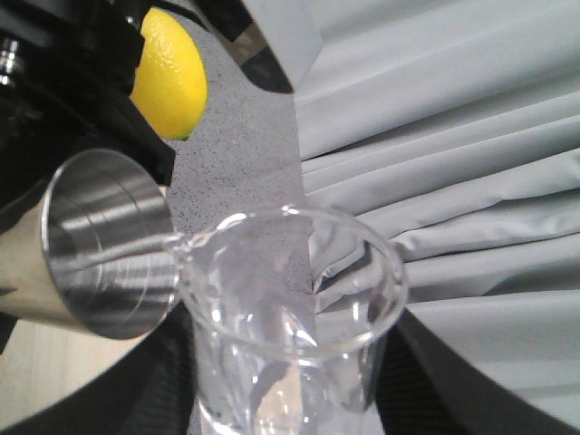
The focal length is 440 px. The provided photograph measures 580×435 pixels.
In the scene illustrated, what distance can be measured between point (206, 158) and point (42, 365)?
252 mm

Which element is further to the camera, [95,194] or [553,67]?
[553,67]

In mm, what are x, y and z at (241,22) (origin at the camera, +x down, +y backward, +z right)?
(-52, -125, -14)

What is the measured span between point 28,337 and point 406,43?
62.6 centimetres

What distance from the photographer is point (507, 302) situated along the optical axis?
0.510m

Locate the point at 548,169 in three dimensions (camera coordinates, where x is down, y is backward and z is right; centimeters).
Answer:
(-4.4, -51.3, 29.3)

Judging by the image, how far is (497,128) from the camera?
21.73 inches

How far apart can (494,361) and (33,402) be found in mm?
492

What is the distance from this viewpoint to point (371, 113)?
0.643 meters

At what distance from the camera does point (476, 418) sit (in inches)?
2.59

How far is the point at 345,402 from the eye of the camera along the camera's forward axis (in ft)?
0.301

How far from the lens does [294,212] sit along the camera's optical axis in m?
0.108

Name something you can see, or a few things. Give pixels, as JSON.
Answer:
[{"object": "small clear glass beaker", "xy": [290, 336]}]

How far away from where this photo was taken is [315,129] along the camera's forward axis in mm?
682

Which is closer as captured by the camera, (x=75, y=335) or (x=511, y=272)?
(x=75, y=335)

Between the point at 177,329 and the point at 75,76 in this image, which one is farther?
the point at 75,76

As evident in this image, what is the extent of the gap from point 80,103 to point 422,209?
1.593ft

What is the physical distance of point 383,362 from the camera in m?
0.102
